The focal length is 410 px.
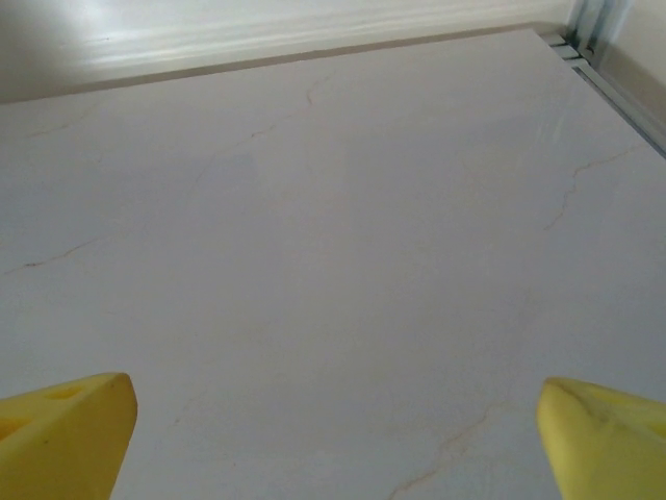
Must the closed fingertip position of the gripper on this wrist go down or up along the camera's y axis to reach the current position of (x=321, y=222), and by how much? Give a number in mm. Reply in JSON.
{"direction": "up", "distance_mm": 52}

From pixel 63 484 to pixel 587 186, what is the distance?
0.315 meters

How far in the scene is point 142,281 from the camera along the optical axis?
10.10 inches

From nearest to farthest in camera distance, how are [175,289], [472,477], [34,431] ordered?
1. [34,431]
2. [472,477]
3. [175,289]

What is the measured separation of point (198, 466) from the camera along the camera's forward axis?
18.6 centimetres

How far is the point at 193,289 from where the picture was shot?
0.820 ft

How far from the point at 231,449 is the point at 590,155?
306 millimetres

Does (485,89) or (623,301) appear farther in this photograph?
(485,89)

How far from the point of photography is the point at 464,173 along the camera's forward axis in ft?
0.969

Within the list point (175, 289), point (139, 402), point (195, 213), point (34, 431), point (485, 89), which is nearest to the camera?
point (34, 431)

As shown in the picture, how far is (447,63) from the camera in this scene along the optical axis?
0.395 metres

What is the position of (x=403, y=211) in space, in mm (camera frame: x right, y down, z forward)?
(49, -26, 276)

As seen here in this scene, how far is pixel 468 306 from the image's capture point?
0.227 m

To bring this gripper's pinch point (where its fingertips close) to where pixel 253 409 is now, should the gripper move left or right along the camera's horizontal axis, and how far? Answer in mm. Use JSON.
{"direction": "left", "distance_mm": 40}

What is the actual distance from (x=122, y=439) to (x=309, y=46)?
432 mm

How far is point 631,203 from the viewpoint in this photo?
0.869 feet

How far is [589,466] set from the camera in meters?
0.077

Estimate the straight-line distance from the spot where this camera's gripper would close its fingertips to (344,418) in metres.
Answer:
0.111

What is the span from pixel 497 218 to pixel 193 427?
0.217m

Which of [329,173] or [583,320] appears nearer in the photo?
[583,320]

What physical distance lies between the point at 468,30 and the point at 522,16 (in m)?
0.058

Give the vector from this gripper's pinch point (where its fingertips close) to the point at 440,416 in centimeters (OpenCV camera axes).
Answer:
(5.0, 4.5, 9.8)

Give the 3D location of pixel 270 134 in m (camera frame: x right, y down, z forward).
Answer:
(-0.051, -0.097, 0.344)

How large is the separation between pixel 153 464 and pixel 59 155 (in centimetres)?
28.8

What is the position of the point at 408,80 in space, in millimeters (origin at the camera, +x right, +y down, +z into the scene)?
(72, -158, 380)

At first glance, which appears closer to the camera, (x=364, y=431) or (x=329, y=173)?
(x=364, y=431)

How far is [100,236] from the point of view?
0.934 ft
